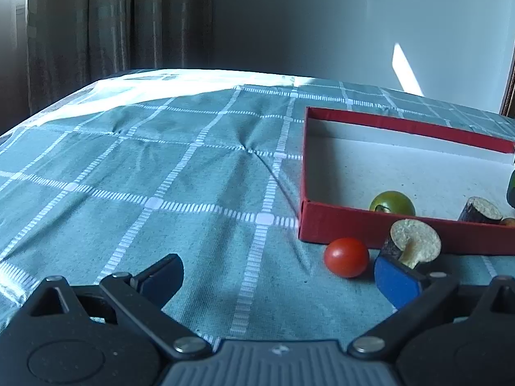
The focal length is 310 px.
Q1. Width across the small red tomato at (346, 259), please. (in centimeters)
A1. 2.6

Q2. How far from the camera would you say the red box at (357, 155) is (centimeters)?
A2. 31.1

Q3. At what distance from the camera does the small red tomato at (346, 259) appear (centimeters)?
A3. 16.7

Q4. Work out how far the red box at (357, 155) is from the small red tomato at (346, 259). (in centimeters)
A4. 16.6

